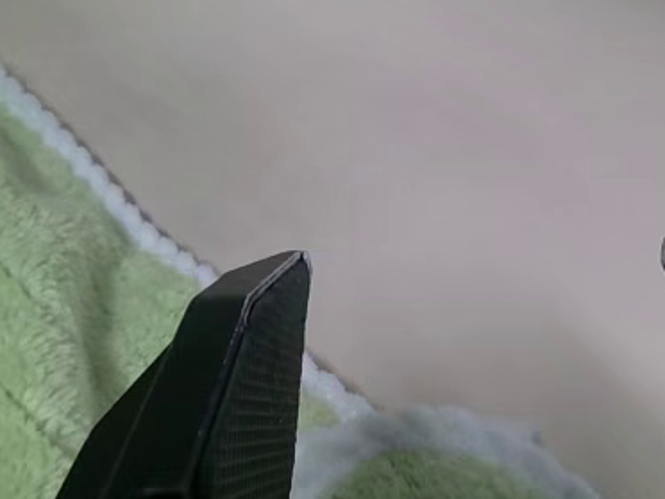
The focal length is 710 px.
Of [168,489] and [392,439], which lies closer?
[168,489]

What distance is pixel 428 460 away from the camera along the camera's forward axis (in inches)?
5.91

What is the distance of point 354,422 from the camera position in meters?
0.16

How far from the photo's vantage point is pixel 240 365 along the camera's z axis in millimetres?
73

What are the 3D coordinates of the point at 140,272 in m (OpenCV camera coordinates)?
(-0.048, 0.006, 0.184)

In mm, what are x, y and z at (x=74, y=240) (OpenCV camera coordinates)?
(-63, -2, 183)

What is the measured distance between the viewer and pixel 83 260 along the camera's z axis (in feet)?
0.59

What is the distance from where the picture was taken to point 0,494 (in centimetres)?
13.7

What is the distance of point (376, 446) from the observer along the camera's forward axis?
152mm

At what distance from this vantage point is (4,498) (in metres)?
0.14

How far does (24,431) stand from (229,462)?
8.8 cm

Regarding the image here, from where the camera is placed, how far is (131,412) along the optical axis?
2.72 inches

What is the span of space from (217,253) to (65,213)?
39mm

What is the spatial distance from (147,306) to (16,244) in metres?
0.03

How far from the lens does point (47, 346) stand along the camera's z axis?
15.2 cm

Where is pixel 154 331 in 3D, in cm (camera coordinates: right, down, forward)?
(-4.1, 1.9, 17.0)

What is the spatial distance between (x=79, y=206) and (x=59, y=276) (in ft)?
0.11

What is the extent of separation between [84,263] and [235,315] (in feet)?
0.37

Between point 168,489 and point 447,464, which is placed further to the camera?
point 447,464

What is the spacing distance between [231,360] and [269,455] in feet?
0.05

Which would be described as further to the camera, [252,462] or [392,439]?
[392,439]
